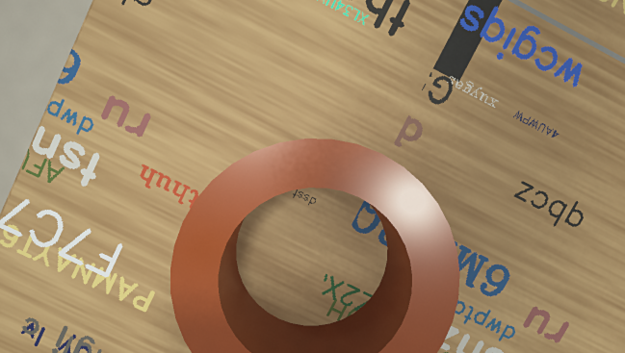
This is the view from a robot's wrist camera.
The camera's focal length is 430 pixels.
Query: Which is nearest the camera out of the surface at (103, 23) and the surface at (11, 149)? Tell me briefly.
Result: The surface at (103, 23) is closer.
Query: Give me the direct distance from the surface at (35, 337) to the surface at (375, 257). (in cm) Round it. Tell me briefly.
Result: They're about 18 cm apart.
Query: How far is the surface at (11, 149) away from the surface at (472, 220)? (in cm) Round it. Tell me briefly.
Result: Around 115 cm.
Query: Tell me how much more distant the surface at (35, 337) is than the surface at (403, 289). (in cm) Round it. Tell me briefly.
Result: It's 3 cm deeper.
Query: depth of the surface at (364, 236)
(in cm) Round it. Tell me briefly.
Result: Looks like 21 cm.
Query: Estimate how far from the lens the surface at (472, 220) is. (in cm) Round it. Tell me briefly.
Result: Depth: 22 cm.
